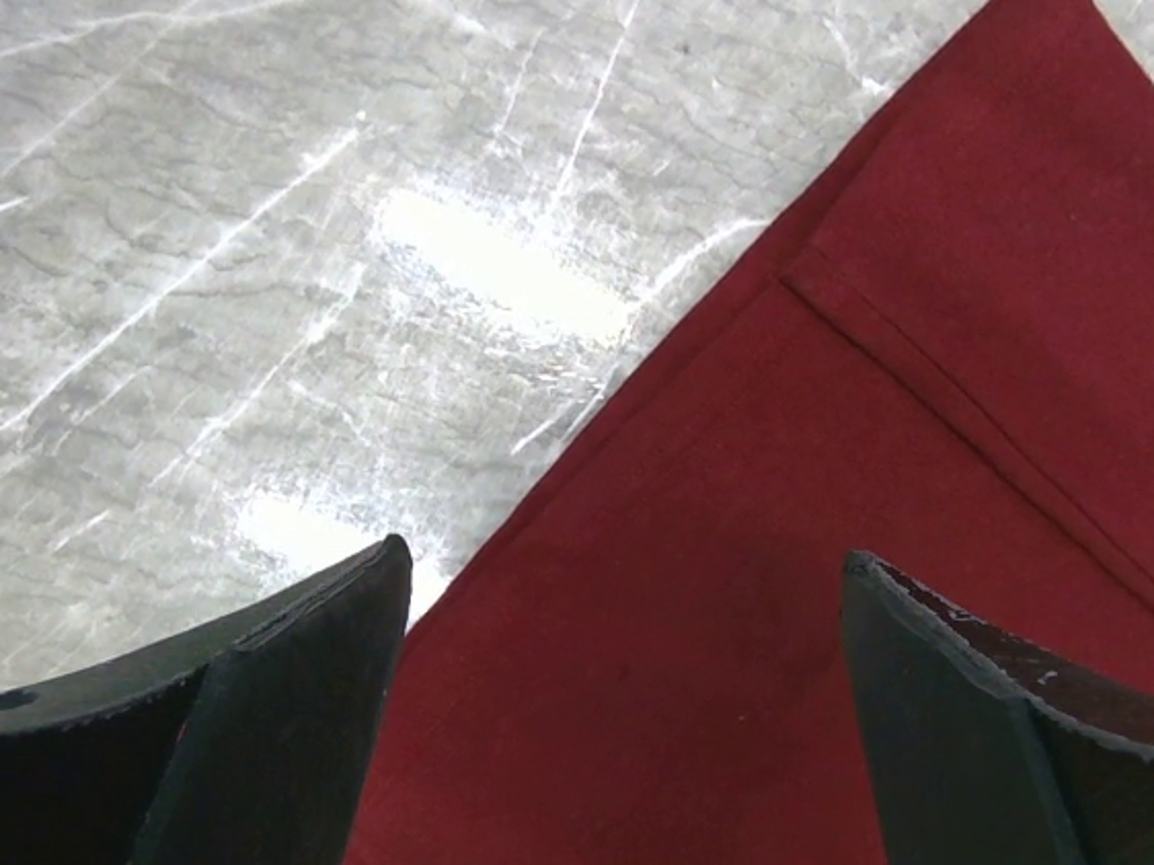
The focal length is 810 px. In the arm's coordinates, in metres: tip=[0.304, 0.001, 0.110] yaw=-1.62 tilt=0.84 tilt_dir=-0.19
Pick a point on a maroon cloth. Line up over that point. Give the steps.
Maroon cloth: pixel (1011, 362)
Where the gripper would land: (588, 510)
Error right in the image ≈ 0.135 m
Error up in the image ≈ 0.048 m
Image right, in the arm's axes = (cos(yaw), sin(yaw)) = (cos(-1.62), sin(-1.62)) = (-0.049, -0.999)
Image up, in the arm's axes = (-sin(yaw), cos(yaw)) = (0.999, -0.049)
Move = error right × image right + error up × image up = 0.135 × (-0.049, -0.999) + 0.048 × (0.999, -0.049) = (0.041, -0.137) m
Goal = tip + move = (0.304, 0.001) + (0.041, -0.137) = (0.345, -0.136) m
Length of the move = √(0.041² + (-0.137)²) = 0.143 m
Lined up before the move (within 0.02 m)? 0.143 ≥ 0.02, so no
